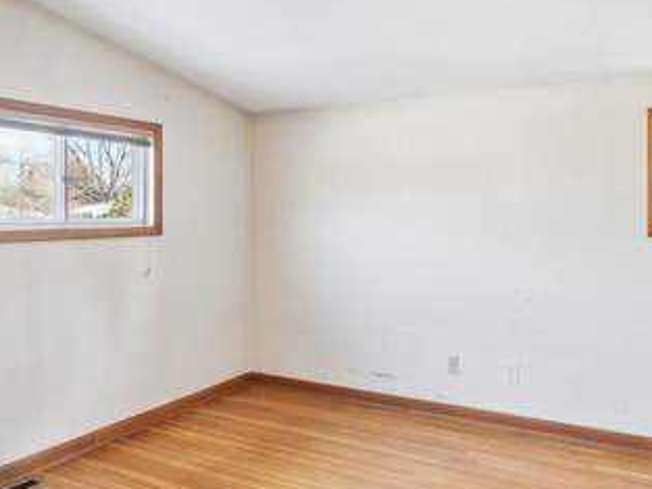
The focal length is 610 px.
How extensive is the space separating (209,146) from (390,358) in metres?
2.06

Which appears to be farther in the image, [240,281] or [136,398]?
[240,281]

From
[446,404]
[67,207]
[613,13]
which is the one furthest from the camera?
[446,404]

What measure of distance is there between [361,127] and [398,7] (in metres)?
1.59

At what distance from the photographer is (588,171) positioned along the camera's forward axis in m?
3.74

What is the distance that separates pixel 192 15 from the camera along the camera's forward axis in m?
3.15

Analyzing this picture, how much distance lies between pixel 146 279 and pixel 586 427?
290cm

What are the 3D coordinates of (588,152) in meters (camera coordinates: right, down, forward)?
(1.58, -0.56, 3.74)

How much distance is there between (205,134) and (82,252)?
1.39m

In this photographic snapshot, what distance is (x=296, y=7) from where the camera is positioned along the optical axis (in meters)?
2.99

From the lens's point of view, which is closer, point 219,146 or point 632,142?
point 632,142

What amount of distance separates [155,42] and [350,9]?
130 cm

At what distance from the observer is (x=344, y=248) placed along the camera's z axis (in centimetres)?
459

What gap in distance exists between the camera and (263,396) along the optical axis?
15.3 feet

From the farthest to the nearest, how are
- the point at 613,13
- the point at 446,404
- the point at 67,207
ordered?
the point at 446,404
the point at 67,207
the point at 613,13

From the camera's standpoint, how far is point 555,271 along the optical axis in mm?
3854

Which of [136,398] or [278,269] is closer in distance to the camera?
[136,398]

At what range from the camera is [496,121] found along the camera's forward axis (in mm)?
3993

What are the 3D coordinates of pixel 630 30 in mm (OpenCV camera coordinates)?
(1460, -1039, 2974)

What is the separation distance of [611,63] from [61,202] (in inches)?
127

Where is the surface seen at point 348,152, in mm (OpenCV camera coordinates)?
(162, -693, 4552)

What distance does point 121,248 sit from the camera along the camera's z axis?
3.77 metres

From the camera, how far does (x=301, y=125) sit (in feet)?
15.5
